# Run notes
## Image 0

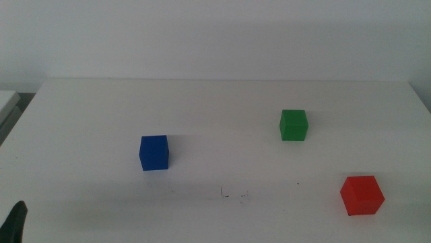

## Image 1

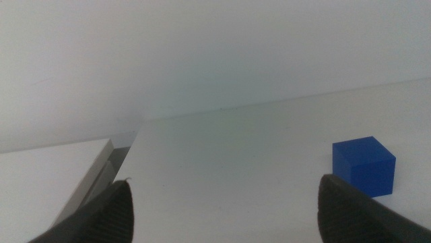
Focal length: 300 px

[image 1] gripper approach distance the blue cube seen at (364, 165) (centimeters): 19.0
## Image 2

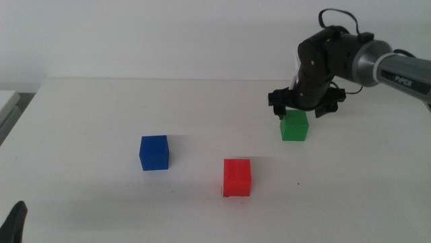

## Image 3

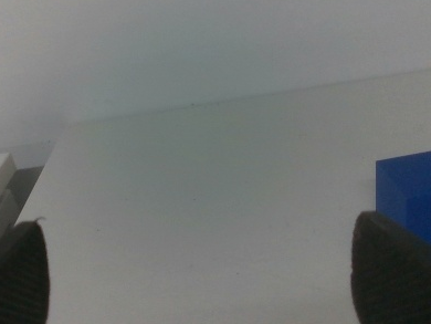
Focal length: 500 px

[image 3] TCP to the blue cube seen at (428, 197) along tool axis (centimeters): 19.0
